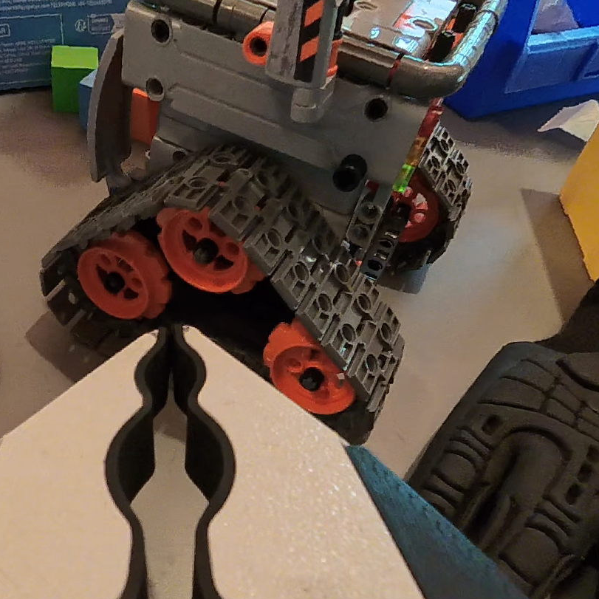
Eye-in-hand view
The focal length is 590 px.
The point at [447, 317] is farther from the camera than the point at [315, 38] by 14 centimetres.
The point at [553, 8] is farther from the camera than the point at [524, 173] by 7 centimetres.
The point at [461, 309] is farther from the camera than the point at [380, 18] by 11 centimetres.
